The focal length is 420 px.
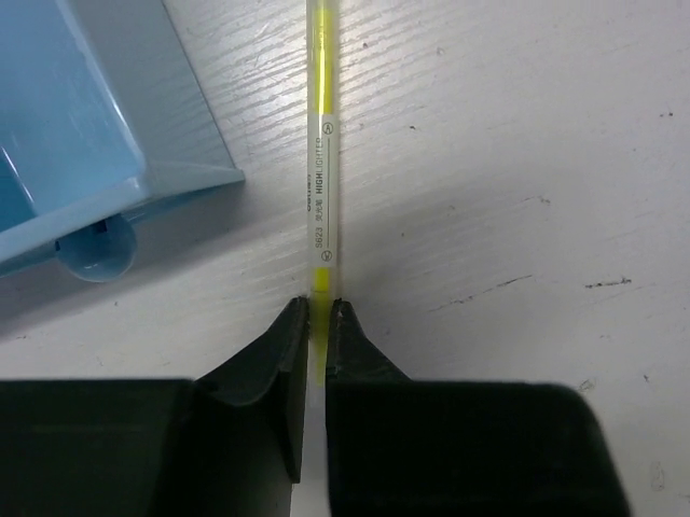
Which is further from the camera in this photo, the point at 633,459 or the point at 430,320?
the point at 430,320

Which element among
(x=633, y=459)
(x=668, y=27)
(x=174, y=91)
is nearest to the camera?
(x=633, y=459)

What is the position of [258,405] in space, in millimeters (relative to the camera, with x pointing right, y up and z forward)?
(-12, -22, 64)

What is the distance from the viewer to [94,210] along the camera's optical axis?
6.8 cm

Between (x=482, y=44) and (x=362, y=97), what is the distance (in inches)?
1.60

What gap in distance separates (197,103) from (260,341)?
0.236ft

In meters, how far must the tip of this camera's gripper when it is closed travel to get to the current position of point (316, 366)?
0.022

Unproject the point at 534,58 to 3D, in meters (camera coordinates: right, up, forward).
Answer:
(0.062, 0.064, 0.132)

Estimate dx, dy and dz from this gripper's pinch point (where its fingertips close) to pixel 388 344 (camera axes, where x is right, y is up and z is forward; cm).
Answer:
(2.4, -1.3, 0.4)

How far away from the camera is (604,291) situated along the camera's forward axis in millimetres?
149

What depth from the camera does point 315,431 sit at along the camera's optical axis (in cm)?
16.1

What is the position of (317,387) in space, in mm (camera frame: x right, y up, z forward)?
(-7, -46, 157)

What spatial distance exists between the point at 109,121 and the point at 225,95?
0.038 m

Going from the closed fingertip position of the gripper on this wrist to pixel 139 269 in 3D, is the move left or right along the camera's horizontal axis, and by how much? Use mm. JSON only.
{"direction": "left", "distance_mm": 64}

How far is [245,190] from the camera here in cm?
14.2

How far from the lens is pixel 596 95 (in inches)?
5.30

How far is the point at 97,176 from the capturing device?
139mm

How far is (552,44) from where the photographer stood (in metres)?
0.131

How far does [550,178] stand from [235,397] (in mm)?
125

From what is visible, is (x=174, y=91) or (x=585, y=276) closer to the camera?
(x=174, y=91)

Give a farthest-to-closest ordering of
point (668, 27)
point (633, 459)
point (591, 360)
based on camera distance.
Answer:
point (591, 360) → point (668, 27) → point (633, 459)

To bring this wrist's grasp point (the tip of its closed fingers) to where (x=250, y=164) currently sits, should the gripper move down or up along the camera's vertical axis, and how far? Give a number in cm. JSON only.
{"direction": "up", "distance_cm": 4.9}

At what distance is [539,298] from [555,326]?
13mm

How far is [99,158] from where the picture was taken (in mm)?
137

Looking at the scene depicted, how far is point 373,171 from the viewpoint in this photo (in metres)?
0.140

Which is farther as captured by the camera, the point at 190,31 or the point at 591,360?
the point at 591,360

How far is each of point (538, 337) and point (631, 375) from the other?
0.040 metres
